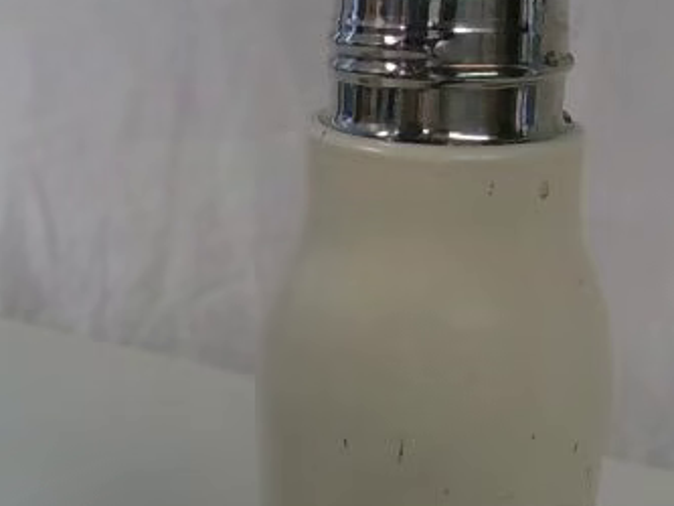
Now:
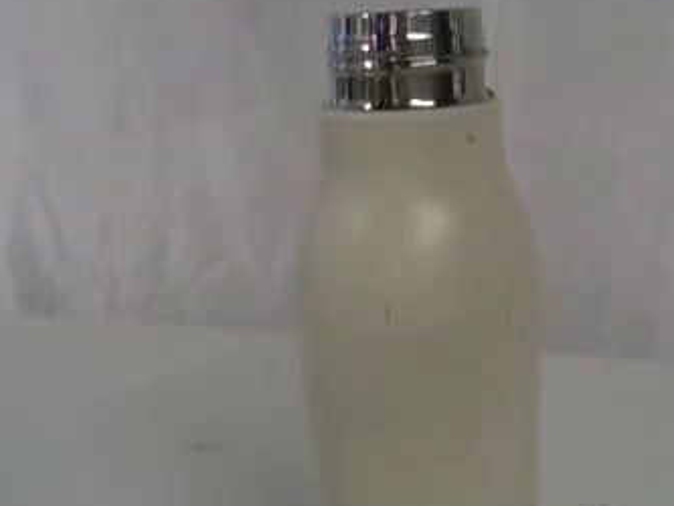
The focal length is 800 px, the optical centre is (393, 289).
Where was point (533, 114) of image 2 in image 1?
[581, 185]
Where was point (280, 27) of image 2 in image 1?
[318, 51]
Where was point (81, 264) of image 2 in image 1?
[72, 269]
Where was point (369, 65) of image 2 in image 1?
moved
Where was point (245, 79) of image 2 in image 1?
[273, 102]
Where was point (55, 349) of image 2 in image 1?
[28, 365]
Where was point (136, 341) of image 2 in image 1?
[117, 367]
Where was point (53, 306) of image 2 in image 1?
[36, 309]
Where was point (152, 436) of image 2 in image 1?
[118, 495]
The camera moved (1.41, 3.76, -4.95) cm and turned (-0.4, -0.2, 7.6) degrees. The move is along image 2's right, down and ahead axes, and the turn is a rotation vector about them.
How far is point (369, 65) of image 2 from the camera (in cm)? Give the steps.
Match in image 1: it moved, so can't triangulate
Depth by eye ≈ 18.0 cm
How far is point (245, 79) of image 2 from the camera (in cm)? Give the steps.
Match in image 1: (273, 102)
Lens distortion: small
With the camera's turn undone = (273, 102) rotated by (0.4, 0.2, -7.6) degrees = (252, 114)
Disparity in y = 114 − 79 = 35 px
Pixels from centre = 114 − 289 = -175 px
Depth = (focal length × move down − pixels from centre × move ahead) / disparity = (800 × 3.76 − (-175) × (-4.95)) / 35 = (3008 − 866.25) / 35 = 2141.75 / 35 = 61.2 cm
